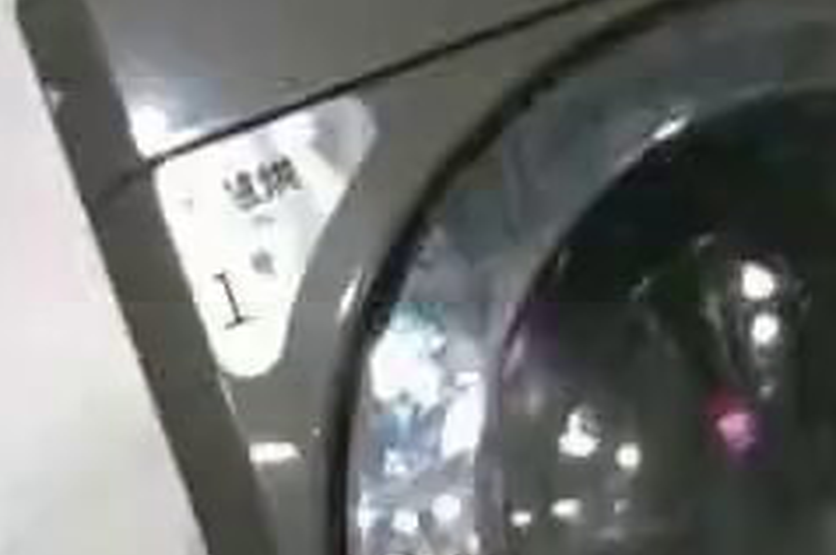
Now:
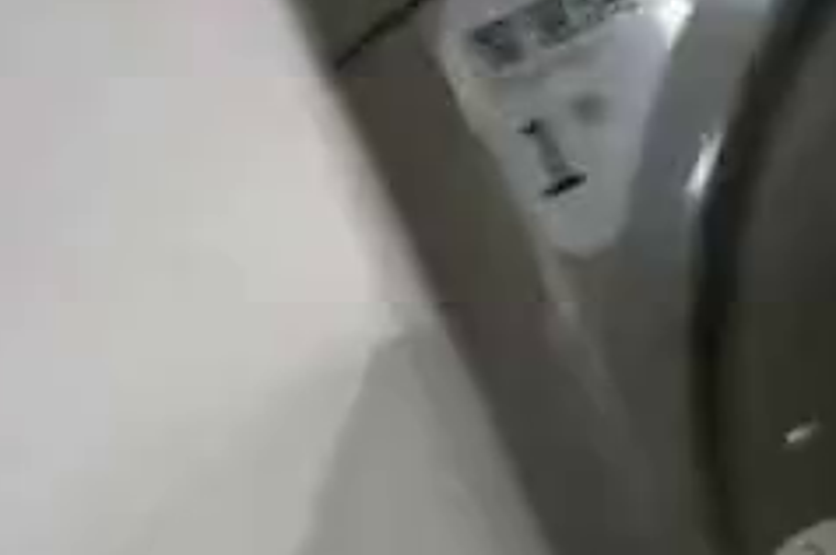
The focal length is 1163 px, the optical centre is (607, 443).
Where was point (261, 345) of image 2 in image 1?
hidden
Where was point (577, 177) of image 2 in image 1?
[251, 317]
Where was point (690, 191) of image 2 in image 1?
[330, 337]
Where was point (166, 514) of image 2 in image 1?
[76, 498]
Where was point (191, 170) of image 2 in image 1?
hidden
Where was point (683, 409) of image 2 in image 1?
[322, 505]
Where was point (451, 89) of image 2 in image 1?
[167, 241]
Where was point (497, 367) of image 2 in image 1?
[192, 459]
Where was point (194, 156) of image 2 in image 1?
hidden
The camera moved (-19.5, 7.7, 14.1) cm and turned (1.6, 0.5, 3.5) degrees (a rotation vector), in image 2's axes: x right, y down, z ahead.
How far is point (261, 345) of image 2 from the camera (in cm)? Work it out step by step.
Match in image 1: hidden, so can't triangulate
Estimated depth ≈ 155.1 cm
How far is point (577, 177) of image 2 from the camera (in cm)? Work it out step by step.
Match in image 1: (251, 317)
Lens distortion: small
Without the rotation = (251, 317) rotated by (-1.6, -0.5, -3.5) degrees = (235, 372)
Shift in x = 235 - 577 = -342 px
Pixels from centre = 235 - 607 = -372 px
Depth = (focal length * move right - pixels from centre * move ahead) / shift = (1163 * (-19.5) - (-372) * 14.1) / (-342) = (-22678.5 - (-5245.2)) / (-342) = -17433.3 / (-342) = 51.0 cm
